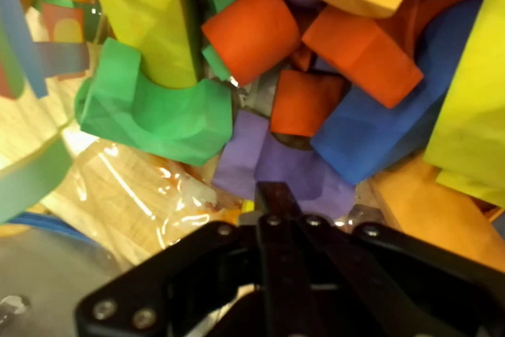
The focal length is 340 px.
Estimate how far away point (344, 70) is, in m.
0.149
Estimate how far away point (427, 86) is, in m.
0.155
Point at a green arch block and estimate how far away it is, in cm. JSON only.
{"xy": [171, 122], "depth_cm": 18.8}
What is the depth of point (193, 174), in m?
0.238
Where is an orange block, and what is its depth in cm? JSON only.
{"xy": [310, 92], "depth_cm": 18.6}
